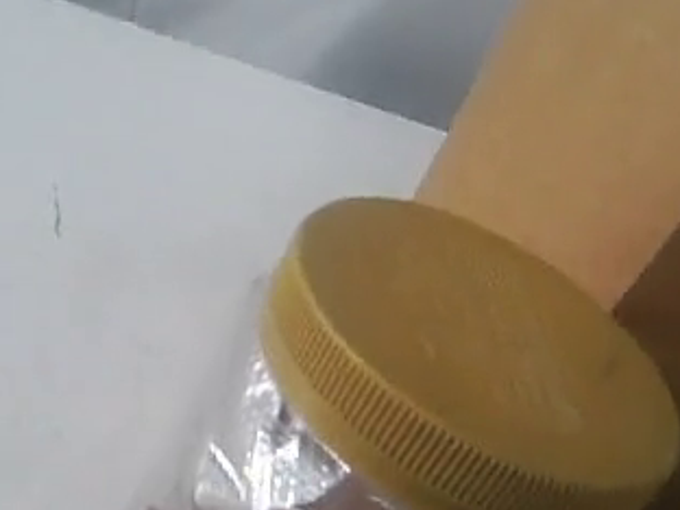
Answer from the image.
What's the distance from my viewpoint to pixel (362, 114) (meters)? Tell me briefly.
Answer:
Along the camera's viewing axis, pixel (362, 114) is 0.784 m out.
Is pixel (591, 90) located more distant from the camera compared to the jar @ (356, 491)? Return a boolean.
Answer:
True
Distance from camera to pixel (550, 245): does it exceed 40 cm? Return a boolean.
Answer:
False
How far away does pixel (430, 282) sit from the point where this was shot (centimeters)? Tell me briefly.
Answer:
The estimated depth of pixel (430, 282) from the camera is 22.2 cm.
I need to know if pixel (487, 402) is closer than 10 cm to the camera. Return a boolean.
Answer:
False
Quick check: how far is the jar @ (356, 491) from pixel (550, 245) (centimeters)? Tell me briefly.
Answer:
The direct distance between the jar @ (356, 491) and pixel (550, 245) works out to 13.0 cm.
